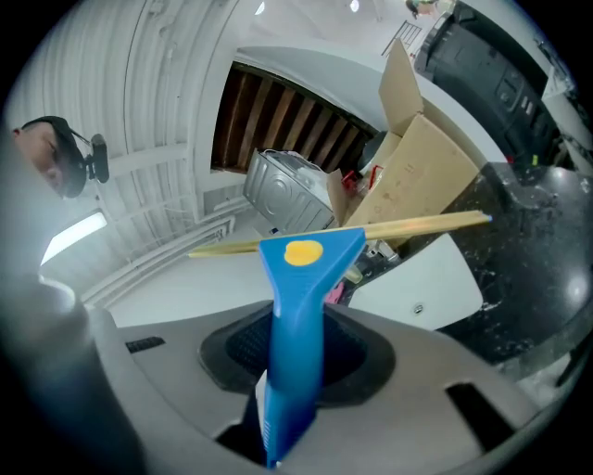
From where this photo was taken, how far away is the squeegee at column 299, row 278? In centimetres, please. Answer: About 9.6 centimetres from the camera.
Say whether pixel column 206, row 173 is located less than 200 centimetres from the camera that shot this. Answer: Yes.
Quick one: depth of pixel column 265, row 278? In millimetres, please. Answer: The camera is 2427 millimetres from pixel column 265, row 278.
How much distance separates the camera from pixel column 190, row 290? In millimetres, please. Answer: It's roughly 1757 millimetres from the lens.
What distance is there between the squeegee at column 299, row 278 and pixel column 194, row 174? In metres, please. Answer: Looks like 1.876 metres.
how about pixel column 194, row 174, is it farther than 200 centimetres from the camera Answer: No.
